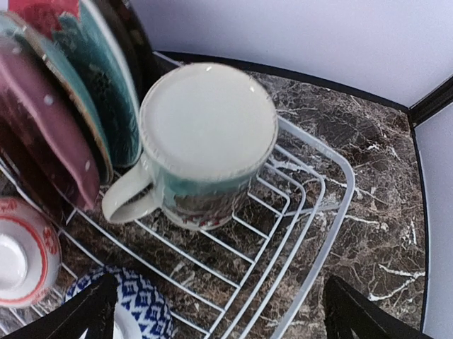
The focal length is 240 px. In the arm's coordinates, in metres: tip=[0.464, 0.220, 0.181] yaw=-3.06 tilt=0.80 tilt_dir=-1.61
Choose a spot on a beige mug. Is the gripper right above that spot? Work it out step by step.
Beige mug: pixel (208, 121)
Spot straight below the gripper: (202, 269)
Gap right in the picture ≈ -0.005 m, ignoring height (the point only appears right of the landing spot because of the viewpoint)
Gap up in the picture ≈ 0.081 m
Picture right, in the arm's axes = (cos(yaw), sin(yaw)) = (cos(-3.06), sin(-3.06)) = (-0.997, -0.082)
Picture up, in the arm's axes = (-sin(yaw), cos(yaw)) = (0.082, -0.997)
Move = gap right · picture right + gap up · picture up = -0.005 · (-0.997, -0.082) + 0.081 · (0.082, -0.997) = (0.012, -0.080) m
Goal = tip + move = (0.464, 0.220) + (0.012, -0.080) = (0.476, 0.140) m
Distance to move = √(0.012² + (-0.080)²) = 0.081 m
Lined up (within 0.02 m)? 0.081 ≥ 0.02, so no
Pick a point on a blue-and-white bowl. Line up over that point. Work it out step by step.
Blue-and-white bowl: pixel (142, 310)
Spot straight below the gripper: (202, 269)
Gap right in the picture ≈ -0.053 m
Gap up in the picture ≈ -0.035 m
Picture right, in the arm's axes = (cos(yaw), sin(yaw)) = (cos(-3.06), sin(-3.06)) = (-0.997, -0.082)
Picture up, in the arm's axes = (-sin(yaw), cos(yaw)) = (0.082, -0.997)
Move = gap right · picture right + gap up · picture up = -0.053 · (-0.997, -0.082) + (-0.035) · (0.082, -0.997) = (0.050, 0.039) m
Goal = tip + move = (0.464, 0.220) + (0.050, 0.039) = (0.514, 0.259) m
Distance to move = √(0.050² + 0.039²) = 0.063 m
Lined up before the move (within 0.02 m)? 0.063 ≥ 0.02, so no
